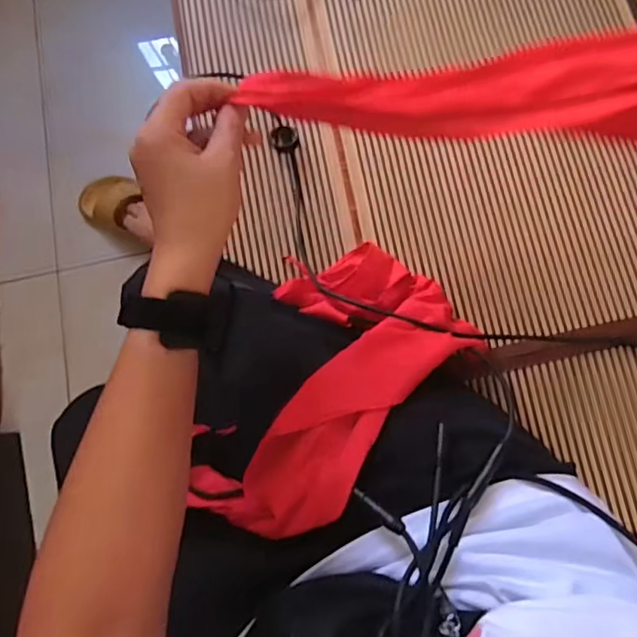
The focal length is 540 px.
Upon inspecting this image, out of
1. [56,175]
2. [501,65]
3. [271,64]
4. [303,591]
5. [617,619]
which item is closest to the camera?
[617,619]

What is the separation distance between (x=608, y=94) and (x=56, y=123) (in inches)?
43.48

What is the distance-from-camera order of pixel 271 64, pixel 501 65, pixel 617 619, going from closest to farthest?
1. pixel 617 619
2. pixel 501 65
3. pixel 271 64

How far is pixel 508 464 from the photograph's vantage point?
1.370ft

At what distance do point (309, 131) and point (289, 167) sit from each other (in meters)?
0.05

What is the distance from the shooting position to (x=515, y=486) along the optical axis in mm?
415

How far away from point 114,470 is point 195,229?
14.8 centimetres

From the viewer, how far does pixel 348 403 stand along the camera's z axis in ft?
1.44

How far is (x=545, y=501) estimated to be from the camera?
1.339 ft

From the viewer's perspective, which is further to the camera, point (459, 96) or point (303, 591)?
point (303, 591)

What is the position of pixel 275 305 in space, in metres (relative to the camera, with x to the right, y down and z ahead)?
(-0.035, -0.019, 0.523)

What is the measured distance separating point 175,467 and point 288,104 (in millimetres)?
259

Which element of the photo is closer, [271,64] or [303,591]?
[303,591]

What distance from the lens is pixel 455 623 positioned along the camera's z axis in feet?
1.19

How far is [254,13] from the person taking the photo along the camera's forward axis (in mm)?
623

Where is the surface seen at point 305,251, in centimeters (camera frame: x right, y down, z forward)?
(-0.9, -8.1, 59.4)

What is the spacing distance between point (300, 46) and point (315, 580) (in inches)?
21.70

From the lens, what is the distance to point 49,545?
1.072 ft

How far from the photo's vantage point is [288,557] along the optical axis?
445 mm

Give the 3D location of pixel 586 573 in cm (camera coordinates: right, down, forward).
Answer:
(18.4, 16.7, 36.9)

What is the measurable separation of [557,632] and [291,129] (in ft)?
1.68

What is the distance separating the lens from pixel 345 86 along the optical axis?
39.6 centimetres
